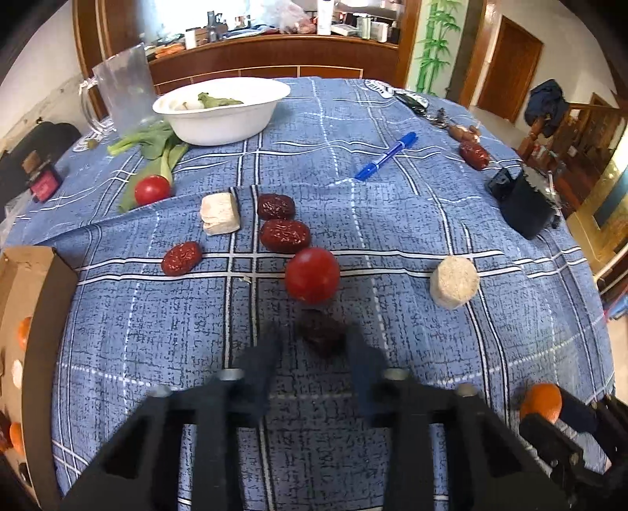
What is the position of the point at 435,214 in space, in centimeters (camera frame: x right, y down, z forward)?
(9.5, -3.9, 16.7)

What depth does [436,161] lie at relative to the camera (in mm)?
221

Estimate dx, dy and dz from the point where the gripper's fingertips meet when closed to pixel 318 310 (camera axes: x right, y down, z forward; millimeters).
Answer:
(4, -9, 3)

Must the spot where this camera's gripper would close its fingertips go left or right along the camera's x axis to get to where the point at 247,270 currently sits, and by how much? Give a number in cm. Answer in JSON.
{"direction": "left", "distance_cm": 4.0}

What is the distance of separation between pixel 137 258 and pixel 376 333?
0.173m

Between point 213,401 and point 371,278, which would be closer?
point 213,401

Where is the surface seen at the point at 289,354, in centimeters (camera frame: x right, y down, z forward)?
(-1.2, 4.7, 12.1)

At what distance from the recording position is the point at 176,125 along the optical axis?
0.184 meters

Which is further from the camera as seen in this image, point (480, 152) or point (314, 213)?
point (480, 152)

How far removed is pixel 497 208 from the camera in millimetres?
193

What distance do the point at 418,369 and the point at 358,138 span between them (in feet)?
0.756

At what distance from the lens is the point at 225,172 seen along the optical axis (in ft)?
0.642

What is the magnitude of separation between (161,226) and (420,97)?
1.572 ft

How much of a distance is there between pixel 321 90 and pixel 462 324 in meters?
0.379

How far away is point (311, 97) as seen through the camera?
296 mm

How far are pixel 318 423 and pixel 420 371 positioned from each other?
0.202 ft

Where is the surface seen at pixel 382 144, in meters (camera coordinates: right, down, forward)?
(0.076, -0.131, 0.232)

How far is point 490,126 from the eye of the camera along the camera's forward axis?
91.30 inches

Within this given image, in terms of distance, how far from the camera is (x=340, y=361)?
119 millimetres

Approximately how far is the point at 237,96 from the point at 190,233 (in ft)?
0.673

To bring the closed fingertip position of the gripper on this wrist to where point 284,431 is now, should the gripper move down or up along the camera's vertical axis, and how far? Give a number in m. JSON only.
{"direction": "down", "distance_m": 0.048}

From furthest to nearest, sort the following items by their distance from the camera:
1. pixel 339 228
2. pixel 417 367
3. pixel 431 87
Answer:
pixel 431 87, pixel 339 228, pixel 417 367

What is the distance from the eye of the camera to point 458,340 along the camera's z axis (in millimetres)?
124

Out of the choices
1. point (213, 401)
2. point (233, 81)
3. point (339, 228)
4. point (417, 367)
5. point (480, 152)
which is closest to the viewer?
point (213, 401)

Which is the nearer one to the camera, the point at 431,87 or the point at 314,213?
the point at 314,213

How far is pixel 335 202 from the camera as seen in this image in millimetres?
176

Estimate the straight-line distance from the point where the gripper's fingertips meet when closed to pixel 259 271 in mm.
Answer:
48
